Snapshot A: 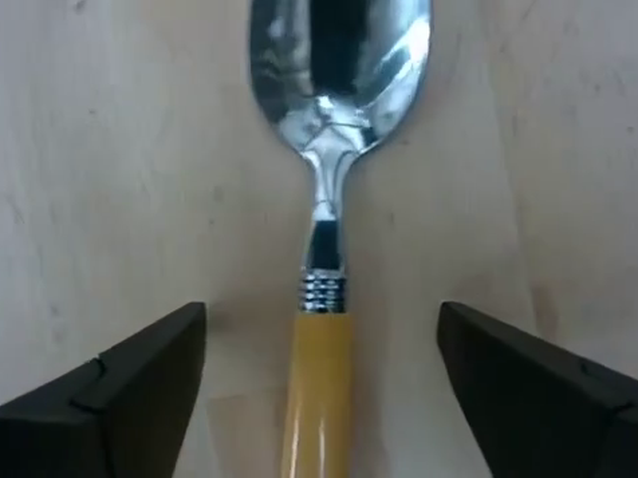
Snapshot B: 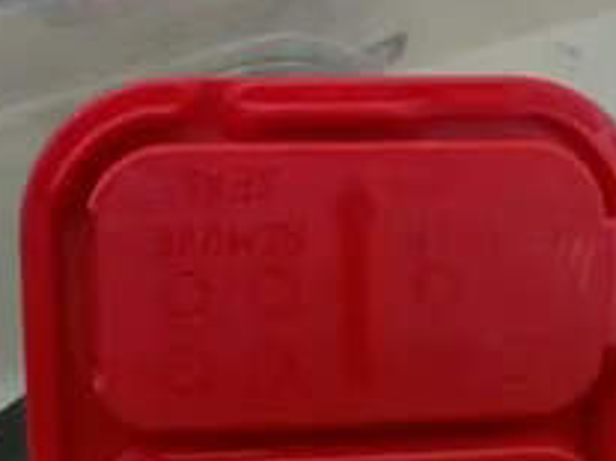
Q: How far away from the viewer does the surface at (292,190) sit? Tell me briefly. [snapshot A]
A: In camera coordinates, the surface at (292,190) has a depth of 108 mm.
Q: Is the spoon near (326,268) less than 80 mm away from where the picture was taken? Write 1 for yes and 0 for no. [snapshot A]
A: 0
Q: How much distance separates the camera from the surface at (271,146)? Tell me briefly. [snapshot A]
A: Looking through the camera, the surface at (271,146) is about 107 mm away.
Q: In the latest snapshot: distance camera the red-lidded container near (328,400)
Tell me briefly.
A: In camera coordinates, the red-lidded container near (328,400) has a depth of 72 mm.
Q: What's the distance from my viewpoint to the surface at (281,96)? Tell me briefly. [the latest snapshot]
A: Looking through the camera, the surface at (281,96) is about 72 mm away.
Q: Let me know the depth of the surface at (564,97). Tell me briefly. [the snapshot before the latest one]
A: Along the camera's viewing axis, the surface at (564,97) is 109 mm out.
